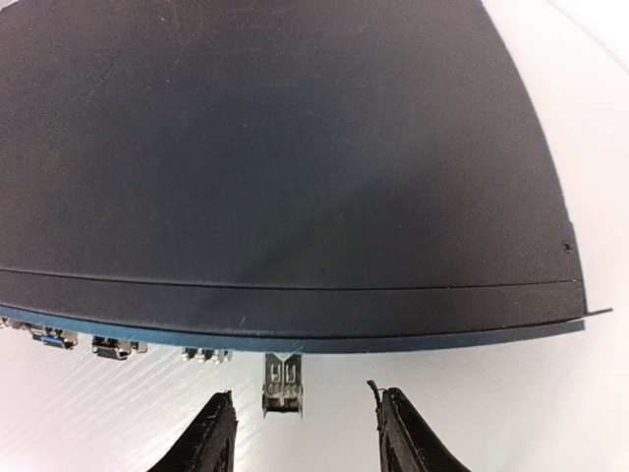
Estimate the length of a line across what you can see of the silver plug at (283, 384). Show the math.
True size: about 1.3 cm
Edge pixels: (263, 384), (302, 384)
Size in pixels = 302 - 263 = 39 px
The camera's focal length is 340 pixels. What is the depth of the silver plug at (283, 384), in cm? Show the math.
Depth = focal length * true size / size in pixels = 340 * 1.3 / 39 = 11.3 cm
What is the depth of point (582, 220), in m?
0.163
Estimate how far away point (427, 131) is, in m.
0.128
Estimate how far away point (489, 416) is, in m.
0.129
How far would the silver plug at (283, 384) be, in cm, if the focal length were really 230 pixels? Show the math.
Depth = focal length * true size / size in pixels = 230 * 1.3 / 39 = 7.7 cm
